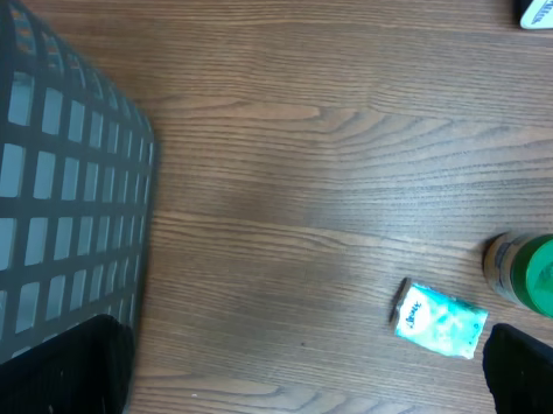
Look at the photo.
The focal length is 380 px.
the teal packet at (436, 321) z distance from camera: 0.343 meters
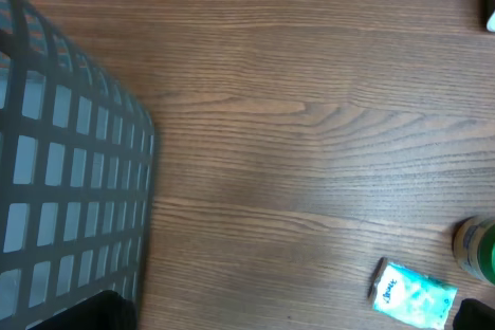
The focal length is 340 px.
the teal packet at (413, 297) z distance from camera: 0.343 meters
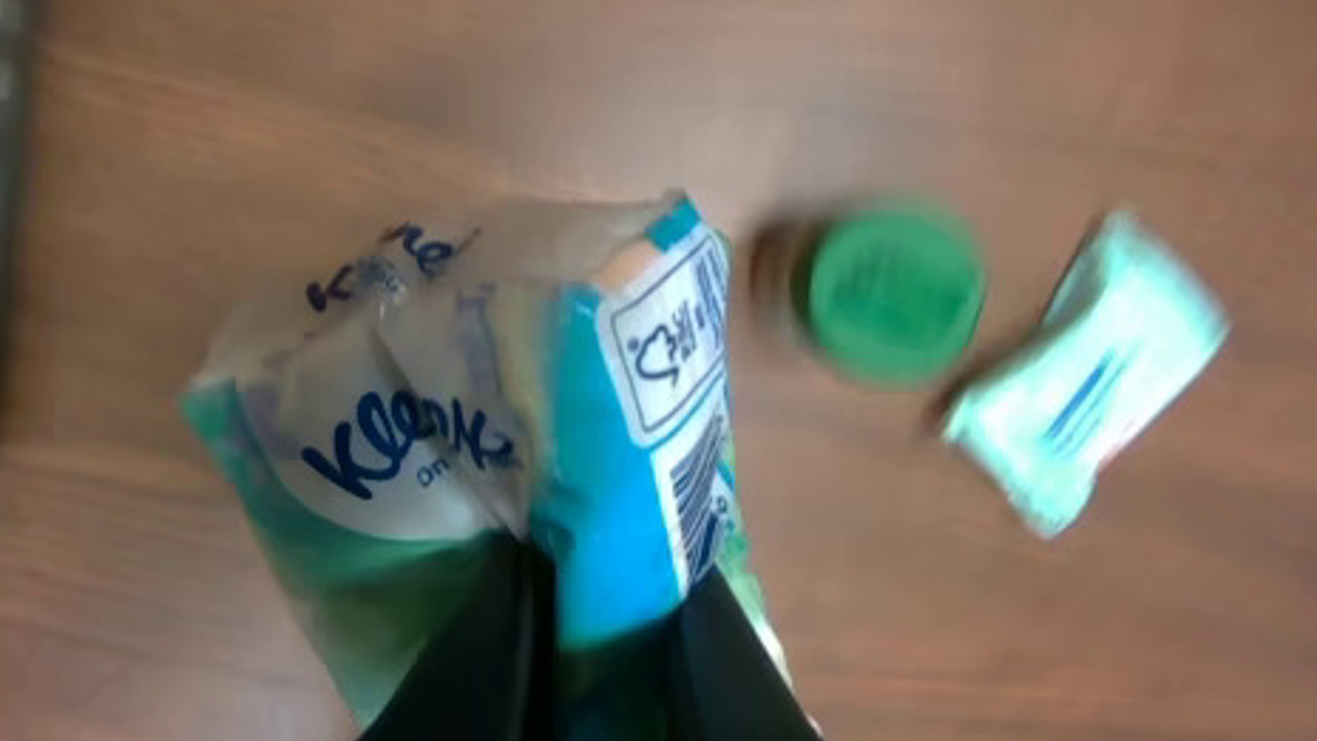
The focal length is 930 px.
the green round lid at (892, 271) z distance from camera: 0.333 meters
